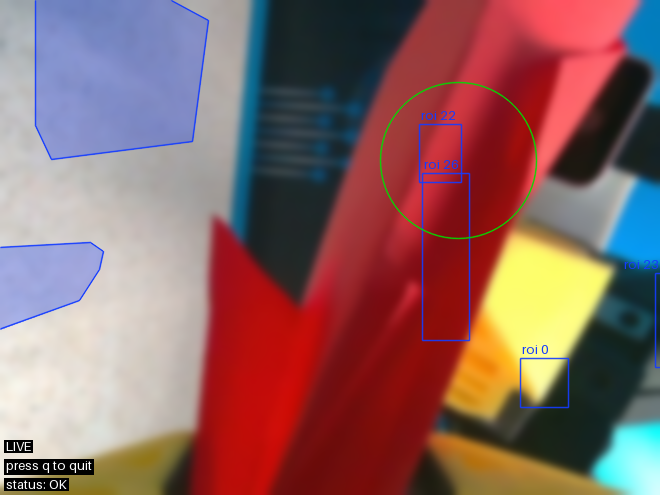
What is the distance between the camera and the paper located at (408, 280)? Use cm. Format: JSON {"result_cm": 8.1}
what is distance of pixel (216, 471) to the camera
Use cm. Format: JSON {"result_cm": 8.0}
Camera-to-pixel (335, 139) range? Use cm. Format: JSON {"result_cm": 71.8}
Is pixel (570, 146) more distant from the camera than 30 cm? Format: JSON {"result": false}
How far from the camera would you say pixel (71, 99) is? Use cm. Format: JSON {"result_cm": 31.7}
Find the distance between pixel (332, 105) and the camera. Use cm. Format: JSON {"result_cm": 71.9}
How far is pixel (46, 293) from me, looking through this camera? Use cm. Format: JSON {"result_cm": 30.9}
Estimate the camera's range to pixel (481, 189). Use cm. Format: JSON {"result_cm": 8.7}
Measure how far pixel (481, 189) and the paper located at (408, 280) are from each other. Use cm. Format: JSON {"result_cm": 2.0}
